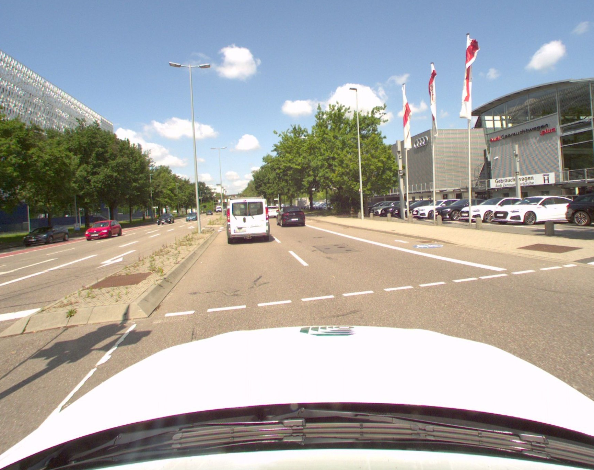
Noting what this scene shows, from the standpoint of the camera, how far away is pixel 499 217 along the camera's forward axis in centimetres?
1583

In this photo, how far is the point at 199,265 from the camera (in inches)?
378

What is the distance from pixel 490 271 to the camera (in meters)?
6.62

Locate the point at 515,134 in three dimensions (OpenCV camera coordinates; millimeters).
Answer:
(23239, -10371, 32580)

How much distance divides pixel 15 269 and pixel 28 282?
477cm

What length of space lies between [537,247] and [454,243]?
2.61 m

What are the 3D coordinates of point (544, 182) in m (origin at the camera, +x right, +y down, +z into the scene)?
(23.24, -4.81, 29.15)

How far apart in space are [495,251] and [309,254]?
5359 millimetres

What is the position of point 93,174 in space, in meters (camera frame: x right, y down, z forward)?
(-29.34, -8.93, 50.41)

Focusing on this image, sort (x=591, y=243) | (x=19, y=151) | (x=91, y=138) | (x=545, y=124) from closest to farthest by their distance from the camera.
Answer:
(x=591, y=243), (x=545, y=124), (x=19, y=151), (x=91, y=138)

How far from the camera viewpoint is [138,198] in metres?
65.3

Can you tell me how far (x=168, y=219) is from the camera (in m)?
53.6

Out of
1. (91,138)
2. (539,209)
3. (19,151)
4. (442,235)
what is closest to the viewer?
(442,235)

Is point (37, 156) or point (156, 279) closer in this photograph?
point (156, 279)

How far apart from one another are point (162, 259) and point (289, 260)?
3.46 metres

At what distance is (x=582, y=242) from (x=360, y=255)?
6070mm

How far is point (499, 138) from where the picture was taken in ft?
114

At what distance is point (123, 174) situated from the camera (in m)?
51.6

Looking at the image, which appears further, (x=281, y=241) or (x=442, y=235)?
(x=281, y=241)

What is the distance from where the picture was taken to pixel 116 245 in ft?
66.7

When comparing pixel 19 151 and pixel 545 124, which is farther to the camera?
pixel 19 151

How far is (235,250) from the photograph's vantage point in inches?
493

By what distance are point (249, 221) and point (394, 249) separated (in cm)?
647
